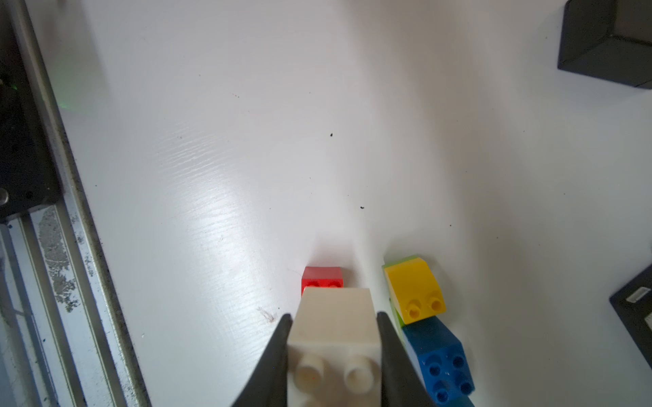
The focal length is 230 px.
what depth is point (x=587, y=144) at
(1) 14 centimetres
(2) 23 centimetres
2
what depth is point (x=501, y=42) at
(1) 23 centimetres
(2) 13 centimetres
1
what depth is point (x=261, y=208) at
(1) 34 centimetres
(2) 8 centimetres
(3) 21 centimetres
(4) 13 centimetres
3
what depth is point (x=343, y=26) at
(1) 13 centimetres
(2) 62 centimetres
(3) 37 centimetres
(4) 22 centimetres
4
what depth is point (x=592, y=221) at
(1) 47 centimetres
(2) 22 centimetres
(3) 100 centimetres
2
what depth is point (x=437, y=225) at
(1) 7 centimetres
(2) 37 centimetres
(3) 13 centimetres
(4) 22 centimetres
4
